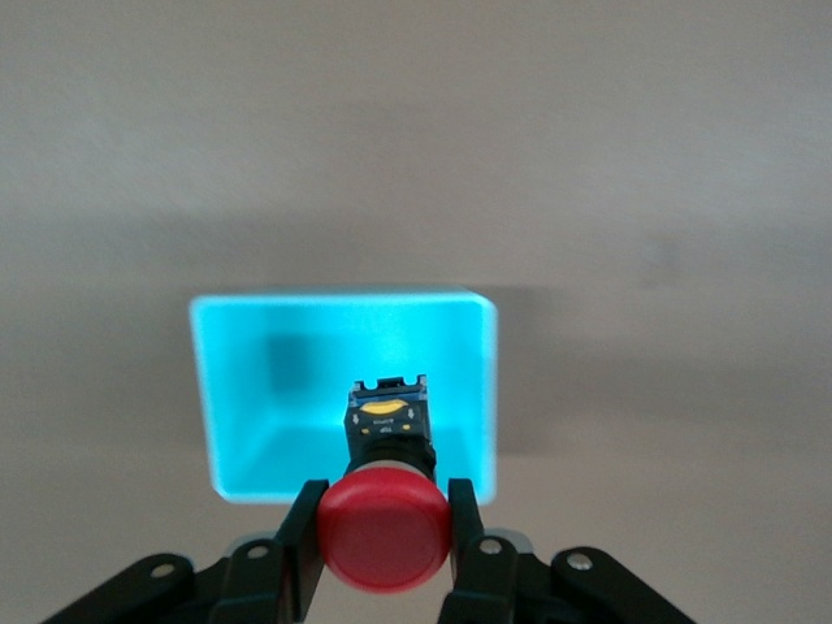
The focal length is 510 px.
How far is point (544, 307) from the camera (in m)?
0.303
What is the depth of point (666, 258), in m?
0.293
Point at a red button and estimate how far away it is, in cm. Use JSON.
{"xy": [382, 519], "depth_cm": 13.8}
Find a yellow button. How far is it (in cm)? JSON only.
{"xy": [380, 408], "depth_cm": 17.1}
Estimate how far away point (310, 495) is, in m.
0.148
